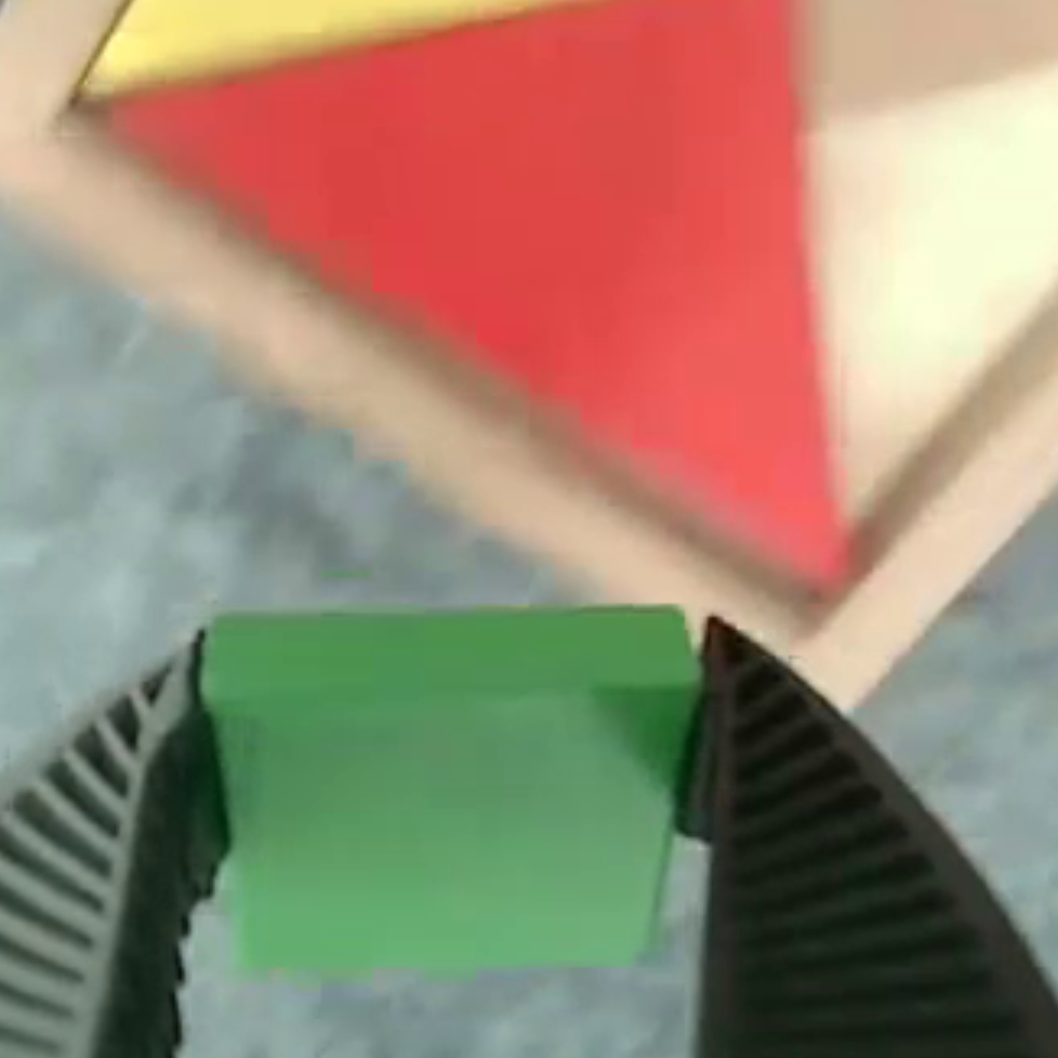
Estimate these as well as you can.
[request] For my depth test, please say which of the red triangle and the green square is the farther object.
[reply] The red triangle
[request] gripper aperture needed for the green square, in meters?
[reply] About 0.038 m
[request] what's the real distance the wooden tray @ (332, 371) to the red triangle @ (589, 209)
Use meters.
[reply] About 0.032 m
